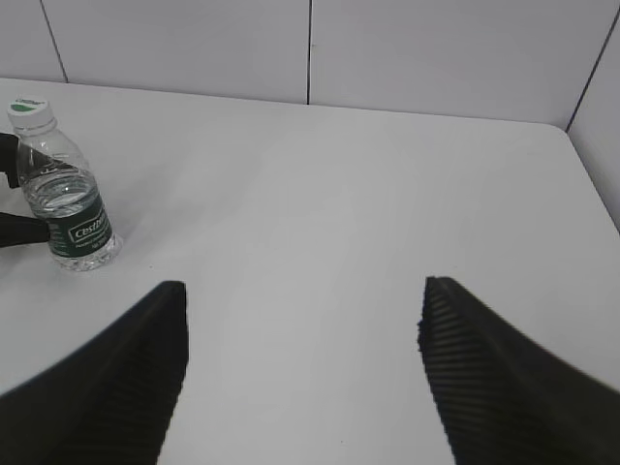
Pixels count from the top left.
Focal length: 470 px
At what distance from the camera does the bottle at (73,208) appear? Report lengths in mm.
Somewhere near 430 millimetres.
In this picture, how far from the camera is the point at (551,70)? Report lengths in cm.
The depth is 67.9 centimetres.
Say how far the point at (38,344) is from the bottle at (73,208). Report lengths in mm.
I get 121 millimetres.
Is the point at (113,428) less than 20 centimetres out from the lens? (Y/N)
Y
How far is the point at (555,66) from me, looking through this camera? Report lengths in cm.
The camera is 67.4 centimetres from the point at (555,66).
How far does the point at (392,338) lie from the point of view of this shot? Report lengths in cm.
43.6 centimetres, roughly.
